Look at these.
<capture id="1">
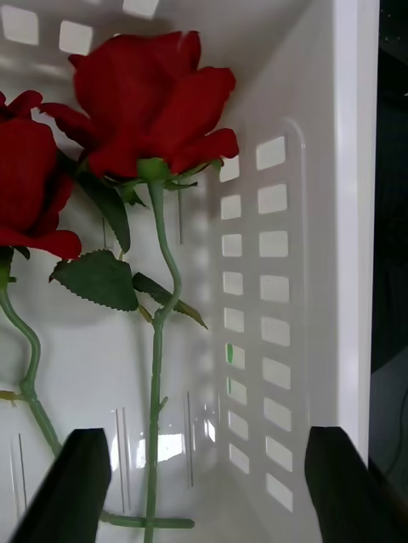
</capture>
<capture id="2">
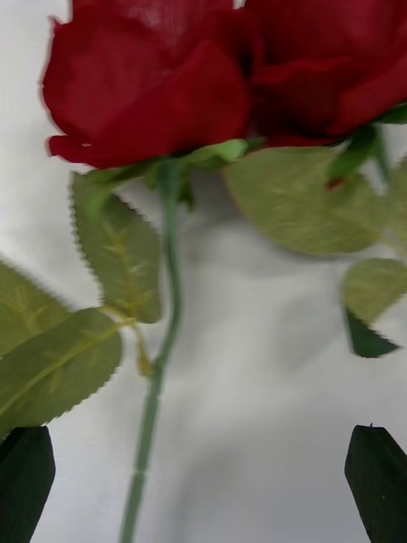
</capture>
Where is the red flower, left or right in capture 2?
left
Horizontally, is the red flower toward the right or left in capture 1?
left
